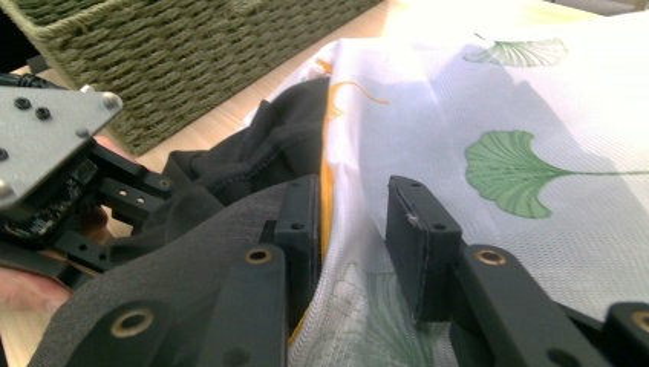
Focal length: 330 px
Seen from the camera, point <58, 230> lies at a depth of sixteen centimetres.
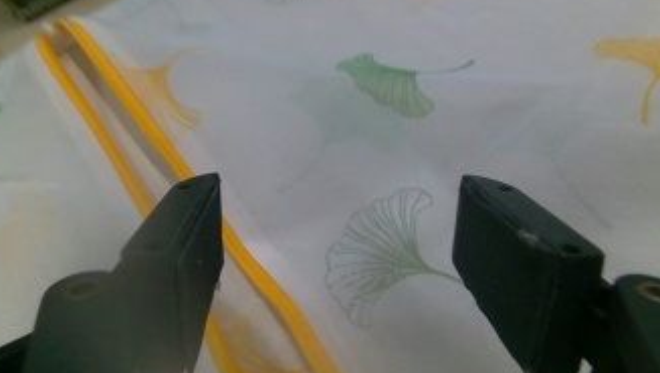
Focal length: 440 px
Seen from the camera, point <642, 87> lies at a depth of seventeen centimetres.
